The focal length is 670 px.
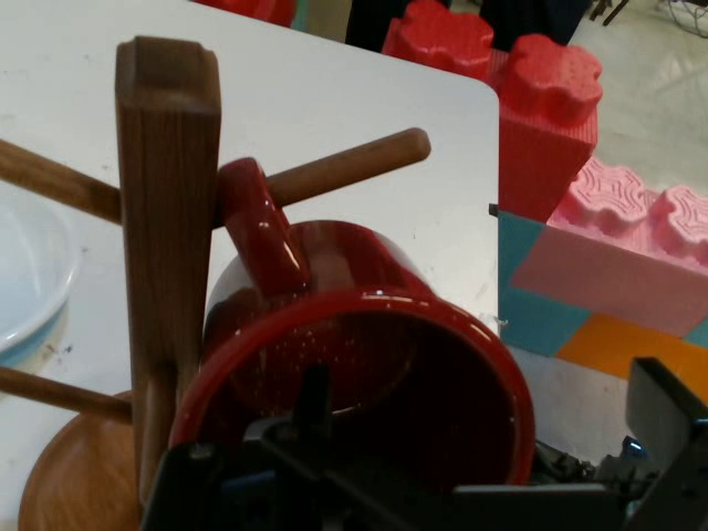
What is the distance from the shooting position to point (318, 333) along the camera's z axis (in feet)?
0.858

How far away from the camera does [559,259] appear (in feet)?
3.330

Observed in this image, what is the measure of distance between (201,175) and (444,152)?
505 mm

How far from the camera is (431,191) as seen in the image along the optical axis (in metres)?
0.607

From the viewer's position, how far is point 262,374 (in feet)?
0.853

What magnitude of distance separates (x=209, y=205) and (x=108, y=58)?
52.9cm

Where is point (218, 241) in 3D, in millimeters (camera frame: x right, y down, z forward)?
(-106, -18, 523)

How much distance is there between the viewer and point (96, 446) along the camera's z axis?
39.4cm

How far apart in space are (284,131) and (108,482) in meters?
0.349

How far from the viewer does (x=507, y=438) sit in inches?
7.50

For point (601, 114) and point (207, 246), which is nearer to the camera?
point (207, 246)

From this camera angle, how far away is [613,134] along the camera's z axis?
174.3cm

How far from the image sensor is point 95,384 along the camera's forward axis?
43.6 cm

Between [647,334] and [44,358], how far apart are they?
965 millimetres

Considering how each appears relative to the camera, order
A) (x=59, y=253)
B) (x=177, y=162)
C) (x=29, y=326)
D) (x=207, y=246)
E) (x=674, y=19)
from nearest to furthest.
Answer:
(x=177, y=162), (x=207, y=246), (x=29, y=326), (x=59, y=253), (x=674, y=19)

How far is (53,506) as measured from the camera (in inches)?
14.50

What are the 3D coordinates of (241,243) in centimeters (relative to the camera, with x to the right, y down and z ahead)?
(-3.0, -0.6, 17.5)

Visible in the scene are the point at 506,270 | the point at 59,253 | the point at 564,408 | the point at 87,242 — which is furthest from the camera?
the point at 564,408

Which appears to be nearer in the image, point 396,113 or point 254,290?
point 254,290

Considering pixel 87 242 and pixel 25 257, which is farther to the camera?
pixel 87 242

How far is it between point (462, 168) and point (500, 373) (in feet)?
1.572

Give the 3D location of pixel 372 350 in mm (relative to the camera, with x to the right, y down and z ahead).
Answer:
(7, 34, 266)

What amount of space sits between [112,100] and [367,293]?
0.507 m
